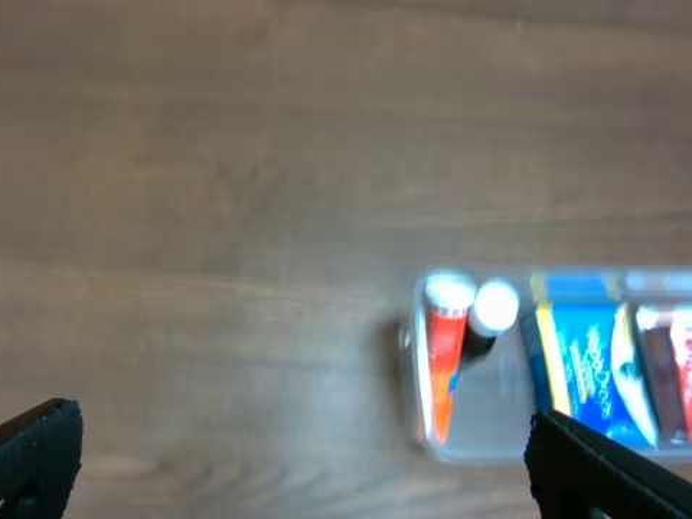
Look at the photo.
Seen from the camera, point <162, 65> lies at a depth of 20.3in.
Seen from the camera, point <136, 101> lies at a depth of 19.4in.
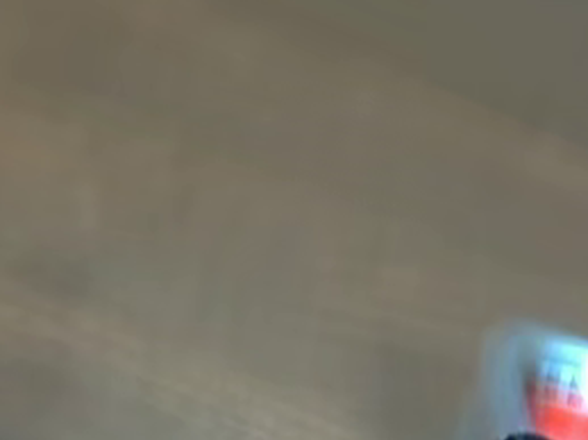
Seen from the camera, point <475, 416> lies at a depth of 15.0in.
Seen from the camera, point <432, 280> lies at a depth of 17.4in.
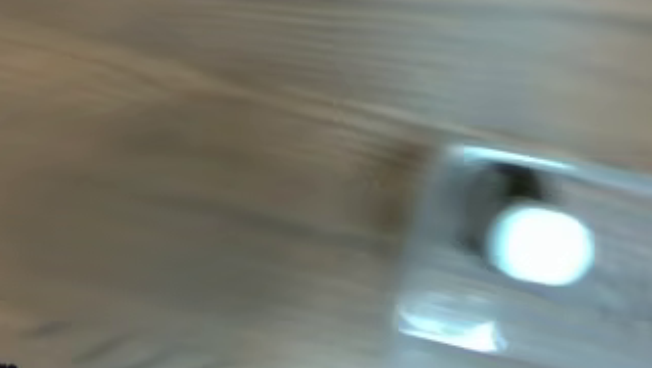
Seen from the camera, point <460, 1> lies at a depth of 13.8in.
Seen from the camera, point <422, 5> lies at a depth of 13.8in.
